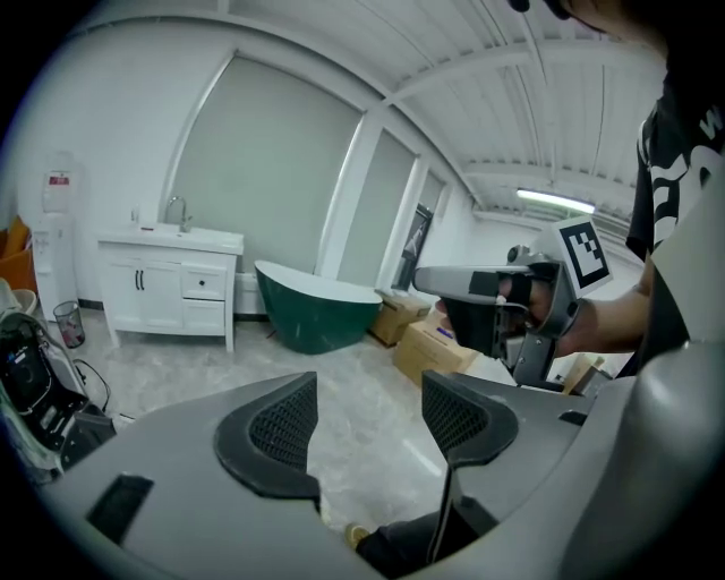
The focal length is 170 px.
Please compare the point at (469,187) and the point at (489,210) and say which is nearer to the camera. point at (469,187)
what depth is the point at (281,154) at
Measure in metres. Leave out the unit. 1.26
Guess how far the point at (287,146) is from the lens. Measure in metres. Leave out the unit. 1.26
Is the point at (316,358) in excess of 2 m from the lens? no
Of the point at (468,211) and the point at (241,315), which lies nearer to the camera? point at (241,315)
